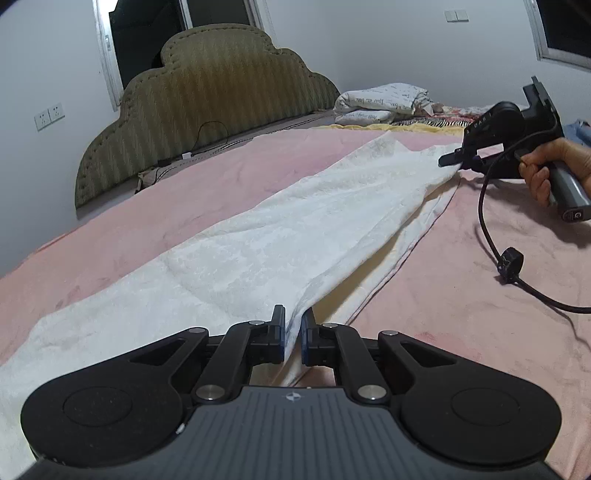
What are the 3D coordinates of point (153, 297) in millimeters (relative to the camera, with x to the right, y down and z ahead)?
(-120, 42, 215)

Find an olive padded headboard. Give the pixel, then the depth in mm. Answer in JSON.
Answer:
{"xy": [207, 111], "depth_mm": 1406}

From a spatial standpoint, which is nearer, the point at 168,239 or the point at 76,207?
the point at 168,239

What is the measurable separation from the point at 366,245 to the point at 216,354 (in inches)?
5.73

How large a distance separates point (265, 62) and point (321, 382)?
6.422 ft

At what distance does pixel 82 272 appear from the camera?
310 millimetres

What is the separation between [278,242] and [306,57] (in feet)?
7.09

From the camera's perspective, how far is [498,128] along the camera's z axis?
0.23 meters

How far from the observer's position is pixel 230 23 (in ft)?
4.26

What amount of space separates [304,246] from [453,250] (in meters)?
0.13

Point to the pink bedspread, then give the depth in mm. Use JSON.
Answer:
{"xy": [462, 295], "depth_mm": 163}

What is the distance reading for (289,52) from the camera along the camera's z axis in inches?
64.73

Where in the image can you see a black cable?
(510, 259)

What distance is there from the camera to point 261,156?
639mm

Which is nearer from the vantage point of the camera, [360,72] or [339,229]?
[339,229]

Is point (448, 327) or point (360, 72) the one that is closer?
point (448, 327)

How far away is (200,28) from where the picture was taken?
1197 millimetres

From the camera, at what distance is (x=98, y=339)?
175 millimetres

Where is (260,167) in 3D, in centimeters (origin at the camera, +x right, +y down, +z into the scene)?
(-6.4, -17.0, 54.7)

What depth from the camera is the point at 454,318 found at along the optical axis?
0.15m
